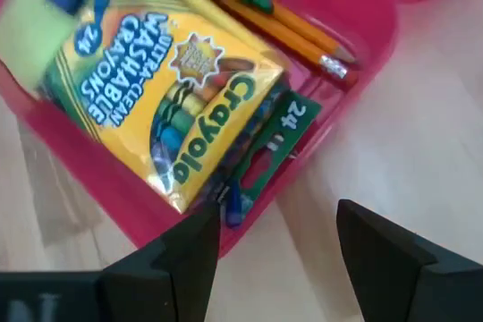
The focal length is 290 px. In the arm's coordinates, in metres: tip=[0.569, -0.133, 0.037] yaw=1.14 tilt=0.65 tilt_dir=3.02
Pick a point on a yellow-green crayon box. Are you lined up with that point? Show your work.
Yellow-green crayon box: at (174, 98)
Where the gripper would land if lowered vertically: (286, 214)
Error right in the picture ≈ -0.041 m
Error up in the picture ≈ 0.046 m
Picture right, in the arm's axes = (cos(yaw), sin(yaw)) = (cos(1.14), sin(1.14)) = (0.418, 0.909)
Picture up, in the arm's axes = (-sin(yaw), cos(yaw)) = (-0.909, 0.418)
Move = error right × picture right + error up × picture up = -0.041 × (0.418, 0.909) + 0.046 × (-0.909, 0.418) = (-0.059, -0.018) m
Target = tip + move = (0.569, -0.133) + (-0.059, -0.018) = (0.510, -0.151) m
Length of the move = √((-0.059)² + (-0.018)²) = 0.062 m
Lined up (within 0.02 m)? 0.062 ≥ 0.02, so no
